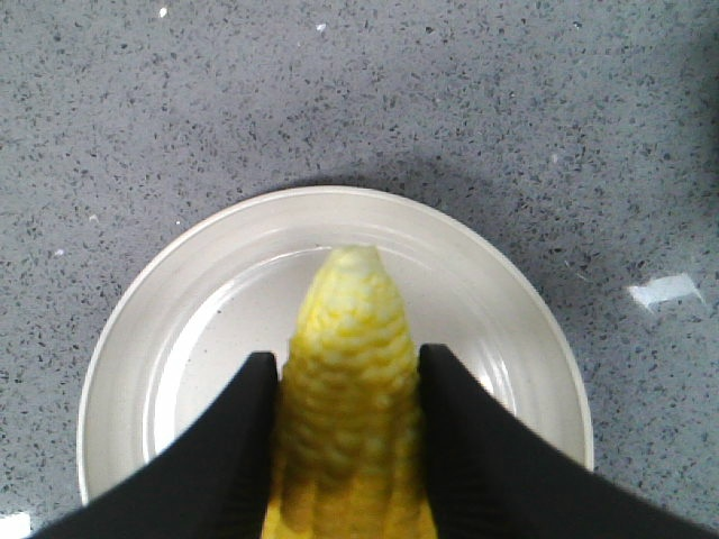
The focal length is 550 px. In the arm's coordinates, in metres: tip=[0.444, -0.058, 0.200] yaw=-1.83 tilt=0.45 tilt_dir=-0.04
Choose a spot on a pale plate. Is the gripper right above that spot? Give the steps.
Pale plate: pixel (218, 297)
Spot straight below the gripper: (348, 384)
Gap right in the picture ≈ -0.065 m
Gap up in the picture ≈ 0.015 m
Picture right, in the arm's axes = (cos(yaw), sin(yaw)) = (cos(-1.83), sin(-1.83)) = (-0.256, -0.967)
Picture up, in the arm's axes = (-sin(yaw), cos(yaw)) = (0.967, -0.256)
Move = gap right · picture right + gap up · picture up = -0.065 · (-0.256, -0.967) + 0.015 · (0.967, -0.256) = (0.031, 0.059) m
New position = tip + move = (0.444, -0.058) + (0.031, 0.059) = (0.475, 0.001) m
Distance to move = √(0.031² + 0.059²) = 0.067 m
Lined up (within 0.02 m)? 0.067 ≥ 0.02, so no
